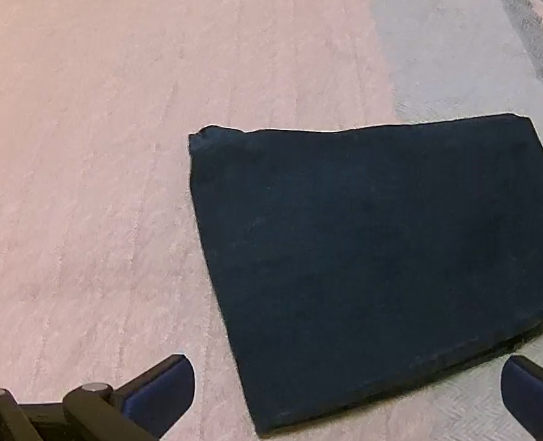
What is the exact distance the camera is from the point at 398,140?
1.377ft

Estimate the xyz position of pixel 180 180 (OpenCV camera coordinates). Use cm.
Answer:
(-8.7, -3.9, 43.9)

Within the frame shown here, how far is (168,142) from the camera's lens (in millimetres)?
464

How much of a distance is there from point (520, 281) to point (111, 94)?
465 millimetres

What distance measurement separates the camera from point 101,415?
0.279 ft

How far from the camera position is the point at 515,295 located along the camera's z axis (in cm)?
34.6

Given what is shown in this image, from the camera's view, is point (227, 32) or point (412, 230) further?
point (227, 32)

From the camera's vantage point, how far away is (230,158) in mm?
425

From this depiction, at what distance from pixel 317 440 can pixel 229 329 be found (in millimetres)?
108

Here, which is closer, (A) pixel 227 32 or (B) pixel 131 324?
(B) pixel 131 324

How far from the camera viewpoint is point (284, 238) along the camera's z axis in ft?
1.271

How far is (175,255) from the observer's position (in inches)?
15.75

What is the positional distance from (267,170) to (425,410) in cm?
24.3

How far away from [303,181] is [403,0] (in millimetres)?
358

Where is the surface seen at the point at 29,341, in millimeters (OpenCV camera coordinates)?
(-217, 97, 366)

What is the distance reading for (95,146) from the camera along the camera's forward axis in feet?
1.536

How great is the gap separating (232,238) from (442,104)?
0.276 meters

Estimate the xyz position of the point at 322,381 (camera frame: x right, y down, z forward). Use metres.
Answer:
(0.035, 0.118, 0.331)

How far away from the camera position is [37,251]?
1.340ft

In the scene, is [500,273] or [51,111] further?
[51,111]

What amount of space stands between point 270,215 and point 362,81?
0.683ft
